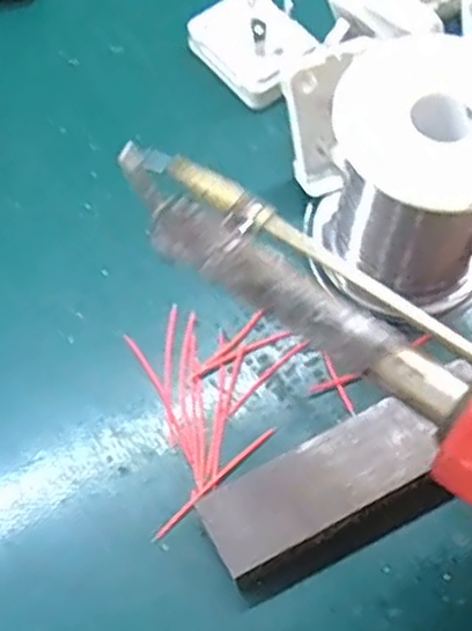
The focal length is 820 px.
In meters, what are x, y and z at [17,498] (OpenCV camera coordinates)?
(-0.073, 0.061, 0.269)

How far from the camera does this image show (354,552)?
258 millimetres

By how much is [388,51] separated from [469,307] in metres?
0.094

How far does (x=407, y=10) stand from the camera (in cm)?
32.6

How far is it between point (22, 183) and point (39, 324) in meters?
0.064

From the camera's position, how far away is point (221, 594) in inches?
9.89

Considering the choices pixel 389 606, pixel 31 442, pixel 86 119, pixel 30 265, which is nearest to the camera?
pixel 389 606

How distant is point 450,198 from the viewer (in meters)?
0.244

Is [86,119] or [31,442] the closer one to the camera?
[31,442]

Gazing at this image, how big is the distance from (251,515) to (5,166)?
177 millimetres

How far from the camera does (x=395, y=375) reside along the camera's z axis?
187 millimetres

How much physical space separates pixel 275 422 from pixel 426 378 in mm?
103

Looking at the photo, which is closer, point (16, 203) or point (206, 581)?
point (206, 581)

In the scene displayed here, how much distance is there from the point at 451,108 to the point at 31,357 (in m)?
0.165

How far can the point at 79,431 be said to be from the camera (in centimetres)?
28.0

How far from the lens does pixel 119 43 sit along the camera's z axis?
0.368 meters

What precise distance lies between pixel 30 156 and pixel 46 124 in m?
0.017

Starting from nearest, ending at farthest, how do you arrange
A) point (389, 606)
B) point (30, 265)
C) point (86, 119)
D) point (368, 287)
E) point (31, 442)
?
1. point (368, 287)
2. point (389, 606)
3. point (31, 442)
4. point (30, 265)
5. point (86, 119)

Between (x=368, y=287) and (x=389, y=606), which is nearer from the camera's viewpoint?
(x=368, y=287)

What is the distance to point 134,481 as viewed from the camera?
0.270 m

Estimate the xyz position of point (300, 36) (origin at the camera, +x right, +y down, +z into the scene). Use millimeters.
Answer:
(26, -112, 347)

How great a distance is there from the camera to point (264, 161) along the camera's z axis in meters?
0.335

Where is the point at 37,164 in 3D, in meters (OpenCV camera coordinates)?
(-0.079, -0.059, 0.335)
